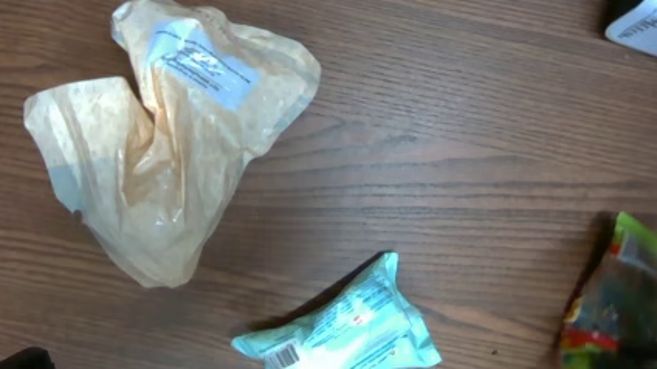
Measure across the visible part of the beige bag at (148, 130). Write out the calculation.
Real size ≈ 15.9 cm
Edges: (85, 223), (225, 18)
Size in the image = √((225 - 85)² + (223 - 18)²) = 248 px
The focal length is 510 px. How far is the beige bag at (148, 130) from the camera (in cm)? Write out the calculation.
Depth = focal length · real size / size in the image = 510 · 15.9 / 248 = 32.7 cm
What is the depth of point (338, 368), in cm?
33.9
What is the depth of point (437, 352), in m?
0.350
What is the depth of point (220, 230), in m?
0.371
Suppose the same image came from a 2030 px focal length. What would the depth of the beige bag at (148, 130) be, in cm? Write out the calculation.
Depth = focal length · real size / size in the image = 2030 · 15.9 / 248 = 130.1 cm
